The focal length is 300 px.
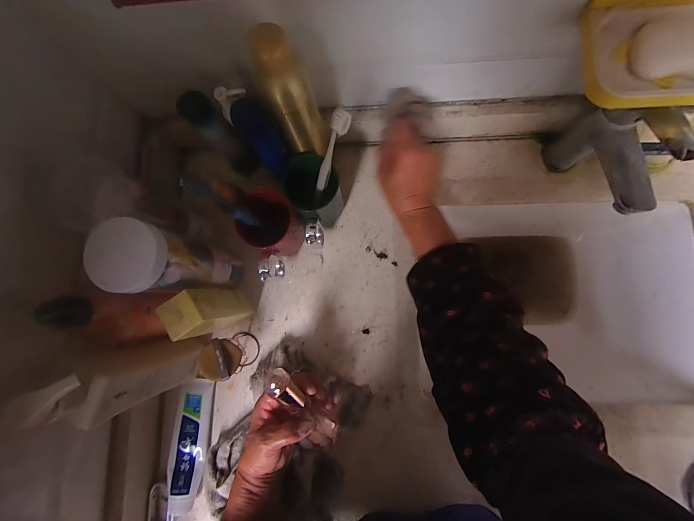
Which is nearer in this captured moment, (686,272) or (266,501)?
(266,501)

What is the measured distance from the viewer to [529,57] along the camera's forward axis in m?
0.345

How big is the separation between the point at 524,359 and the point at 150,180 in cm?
49.5

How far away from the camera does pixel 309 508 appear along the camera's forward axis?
0.399m

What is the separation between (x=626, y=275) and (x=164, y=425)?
0.788 m

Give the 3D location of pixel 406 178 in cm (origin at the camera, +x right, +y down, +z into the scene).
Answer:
(7.5, -10.3, 38.1)

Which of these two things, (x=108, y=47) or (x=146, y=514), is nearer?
(x=108, y=47)

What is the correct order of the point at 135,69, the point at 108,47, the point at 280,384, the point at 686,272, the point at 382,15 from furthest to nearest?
the point at 686,272, the point at 135,69, the point at 108,47, the point at 280,384, the point at 382,15

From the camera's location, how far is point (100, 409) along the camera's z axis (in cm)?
28.4

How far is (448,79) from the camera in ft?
1.226

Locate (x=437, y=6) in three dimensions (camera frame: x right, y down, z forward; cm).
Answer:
(8.4, -23.6, 28.3)

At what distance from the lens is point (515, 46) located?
0.336m

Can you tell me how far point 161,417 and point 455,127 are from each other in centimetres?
59.5

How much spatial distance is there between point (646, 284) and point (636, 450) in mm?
262

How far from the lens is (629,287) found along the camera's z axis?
20.50 inches

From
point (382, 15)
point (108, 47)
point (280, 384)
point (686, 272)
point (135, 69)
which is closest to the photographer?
point (382, 15)

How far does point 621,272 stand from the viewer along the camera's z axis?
0.532m

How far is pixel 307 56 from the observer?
330mm

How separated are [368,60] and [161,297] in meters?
0.364

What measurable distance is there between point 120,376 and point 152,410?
0.169 meters

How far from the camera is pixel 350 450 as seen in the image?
0.429 metres

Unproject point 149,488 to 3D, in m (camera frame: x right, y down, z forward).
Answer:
(-0.275, 0.318, 0.422)

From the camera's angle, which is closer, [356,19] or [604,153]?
[356,19]
